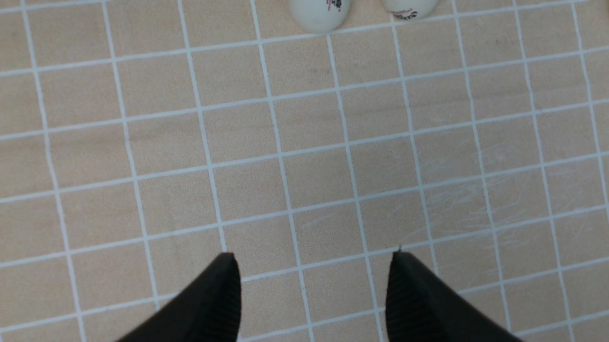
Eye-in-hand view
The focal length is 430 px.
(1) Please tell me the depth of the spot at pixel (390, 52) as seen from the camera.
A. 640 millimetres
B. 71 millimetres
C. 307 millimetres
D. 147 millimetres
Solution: C
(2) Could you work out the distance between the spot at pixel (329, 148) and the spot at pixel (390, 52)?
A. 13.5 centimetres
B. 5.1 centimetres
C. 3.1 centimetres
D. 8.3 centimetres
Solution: D
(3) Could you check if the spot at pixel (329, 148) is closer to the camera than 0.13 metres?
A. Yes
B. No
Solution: B
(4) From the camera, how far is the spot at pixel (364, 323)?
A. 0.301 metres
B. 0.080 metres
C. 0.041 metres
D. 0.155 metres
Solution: A
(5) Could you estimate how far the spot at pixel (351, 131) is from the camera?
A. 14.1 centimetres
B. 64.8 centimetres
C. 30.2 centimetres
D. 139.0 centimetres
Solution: C
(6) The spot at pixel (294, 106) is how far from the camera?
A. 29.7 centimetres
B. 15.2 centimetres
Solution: A
